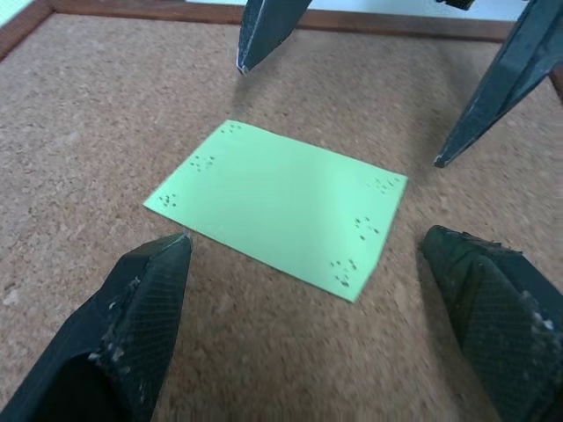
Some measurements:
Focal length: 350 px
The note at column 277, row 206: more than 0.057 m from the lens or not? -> Yes
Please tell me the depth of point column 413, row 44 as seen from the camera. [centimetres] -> Around 17 cm
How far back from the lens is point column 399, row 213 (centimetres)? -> Around 11 cm
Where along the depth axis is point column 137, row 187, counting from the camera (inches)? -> Around 5 in
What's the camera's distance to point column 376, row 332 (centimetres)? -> Around 9 cm
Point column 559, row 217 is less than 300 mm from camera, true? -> Yes
